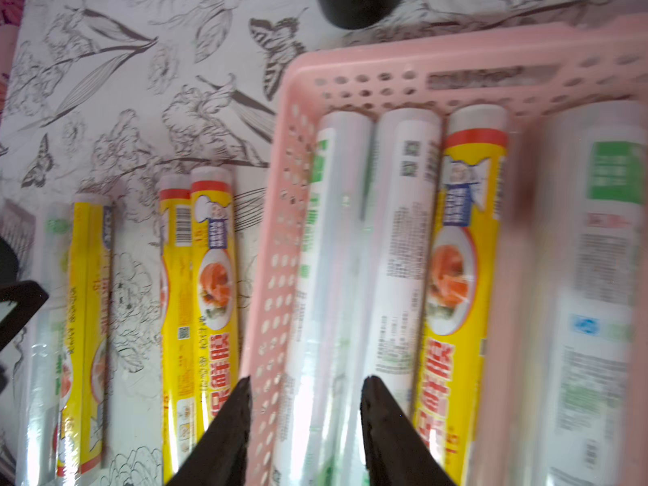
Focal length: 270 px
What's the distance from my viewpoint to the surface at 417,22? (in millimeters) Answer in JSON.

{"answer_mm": 247}

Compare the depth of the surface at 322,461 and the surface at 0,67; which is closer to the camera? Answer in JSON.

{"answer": "surface at 322,461"}

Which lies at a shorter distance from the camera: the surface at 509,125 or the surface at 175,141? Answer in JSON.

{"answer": "surface at 509,125"}

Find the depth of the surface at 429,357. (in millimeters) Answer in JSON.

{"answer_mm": 189}

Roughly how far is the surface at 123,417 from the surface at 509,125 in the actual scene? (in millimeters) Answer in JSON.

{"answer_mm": 461}

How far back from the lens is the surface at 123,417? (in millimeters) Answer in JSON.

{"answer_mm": 308}

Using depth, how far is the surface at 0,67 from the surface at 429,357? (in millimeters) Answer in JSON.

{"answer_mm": 828}

